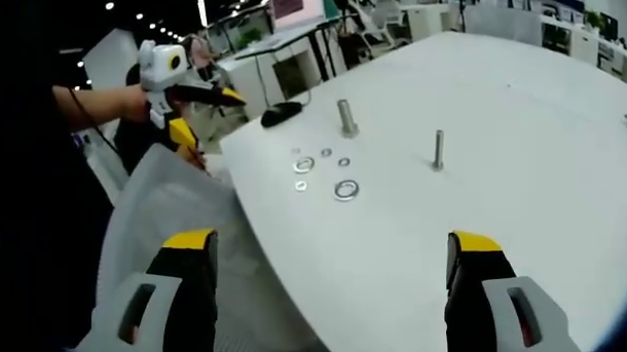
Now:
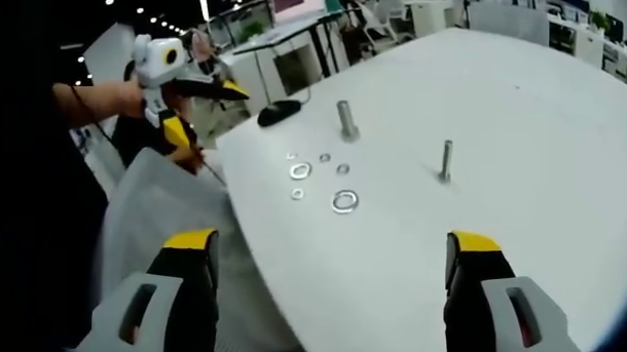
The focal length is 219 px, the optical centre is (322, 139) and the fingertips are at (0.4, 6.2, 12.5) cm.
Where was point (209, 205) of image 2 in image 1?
[216, 201]
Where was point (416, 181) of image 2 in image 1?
[412, 173]
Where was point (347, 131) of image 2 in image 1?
[348, 128]
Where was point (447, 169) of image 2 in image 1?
[440, 158]
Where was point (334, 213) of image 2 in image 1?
[336, 201]
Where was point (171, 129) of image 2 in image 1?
[177, 129]
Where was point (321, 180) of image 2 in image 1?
[323, 172]
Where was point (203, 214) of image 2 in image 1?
[208, 213]
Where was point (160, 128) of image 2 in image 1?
[166, 129]
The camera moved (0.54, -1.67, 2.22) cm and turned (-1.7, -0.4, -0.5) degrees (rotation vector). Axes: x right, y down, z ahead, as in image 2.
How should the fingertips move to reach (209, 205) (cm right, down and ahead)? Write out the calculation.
Match in image 1: (216, 201)
Lens distortion: too large to triangulate
Depth by eye ~ 29.6 cm
Right of the camera ~ -17.7 cm
Down from the camera ~ 10.3 cm
Offset = (right, down, depth) - fingertips = (-17.7, 10.3, 29.6) - (0.4, 6.2, 12.5) = (-18.1, 4.1, 17.1) cm
Between the fingers? no
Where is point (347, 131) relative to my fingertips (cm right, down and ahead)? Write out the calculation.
Match in image 1: (348, 128)
Lens distortion: small
With the camera's turn undone = (348, 128) rotated by (1.7, 0.4, 0.5) degrees = (350, 122)
Disparity in y = 122 - 131 = -9 px, too small to triangulate
Depth by eye ~ 35.8 cm
Right of the camera = (x - centre x) * depth / focal length = (347 - 322) * 35.8 / 219 = 4.1 cm
Down from the camera = (y - centre y) * depth / focal length = (131 - 139) * 35.8 / 219 = -1.3 cm
Offset = (right, down, depth) - fingertips = (4.1, -1.3, 35.8) - (0.4, 6.2, 12.5) = (3.7, -7.5, 23.3) cm
Between the fingers? no
